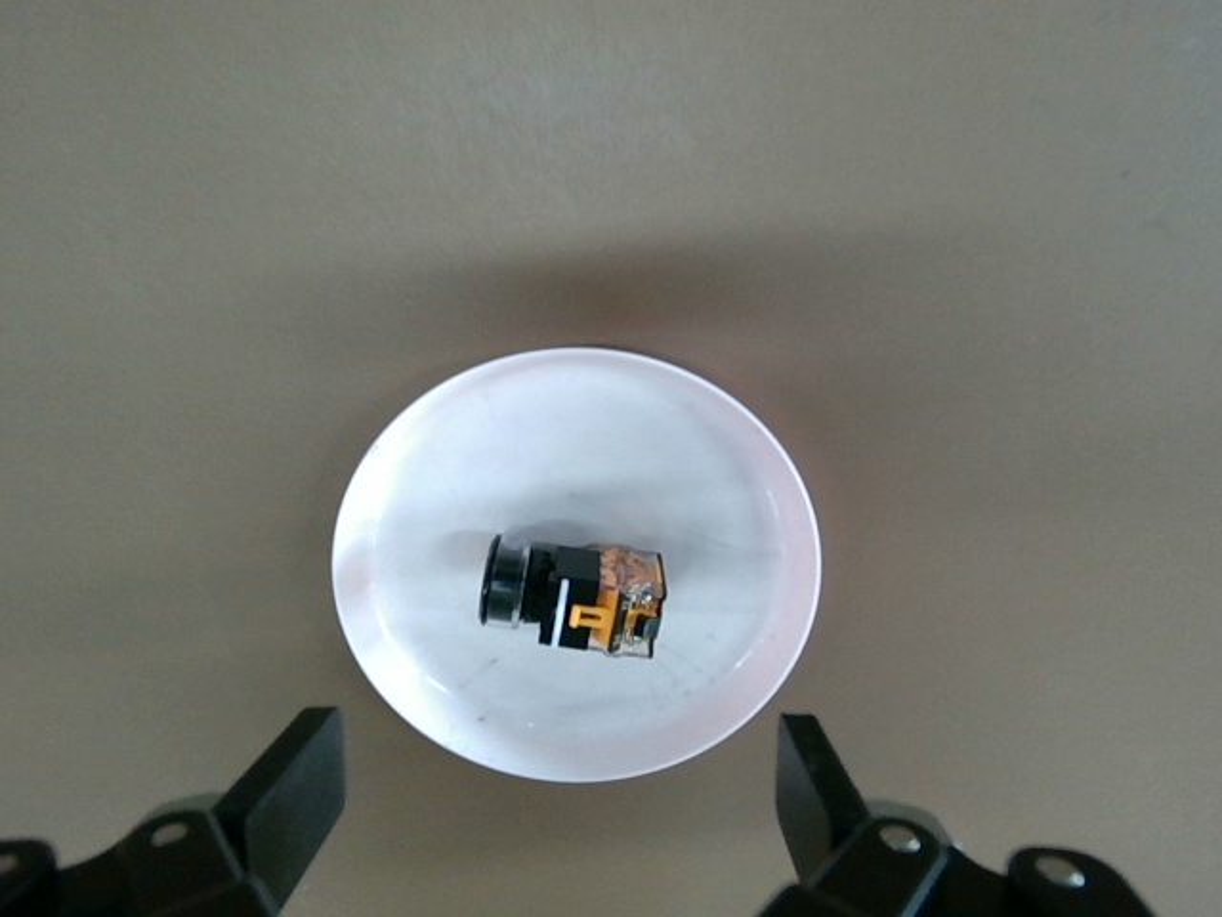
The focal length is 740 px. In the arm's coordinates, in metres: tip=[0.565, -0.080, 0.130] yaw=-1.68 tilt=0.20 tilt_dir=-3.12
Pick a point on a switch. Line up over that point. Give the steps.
Switch: at (573, 595)
Where the gripper would land: (575, 512)
Error right in the picture ≈ 0.000 m
Error up in the picture ≈ -0.019 m
Picture right, in the arm's axes = (cos(yaw), sin(yaw)) = (cos(-1.68), sin(-1.68)) = (-0.109, -0.994)
Picture up, in the arm's axes = (-sin(yaw), cos(yaw)) = (0.994, -0.109)
Move = error right × picture right + error up × picture up = 0.000 × (-0.109, -0.994) + (-0.019) × (0.994, -0.109) = (-0.019, 0.002) m
Goal = tip + move = (0.565, -0.080) + (-0.019, 0.002) = (0.546, -0.078) m
Distance to move = √((-0.019)² + 0.002²) = 0.019 m
Lined up already (within 0.02 m)? 0.019 < 0.02, so yes
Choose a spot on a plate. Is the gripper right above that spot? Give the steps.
Plate: at (573, 430)
Where the gripper would land: (575, 512)
Error right in the picture ≈ 0.000 m
Error up in the picture ≈ 0.033 m
Picture right, in the arm's axes = (cos(yaw), sin(yaw)) = (cos(-1.68), sin(-1.68)) = (-0.109, -0.994)
Picture up, in the arm's axes = (-sin(yaw), cos(yaw)) = (0.994, -0.109)
Move = error right × picture right + error up × picture up = 0.000 × (-0.109, -0.994) + 0.033 × (0.994, -0.109) = (0.033, -0.004) m
Goal = tip + move = (0.565, -0.080) + (0.033, -0.004) = (0.598, -0.084) m
Distance to move = √(0.033² + (-0.004)²) = 0.033 m
Lined up (within 0.02 m)? 0.033 ≥ 0.02, so no
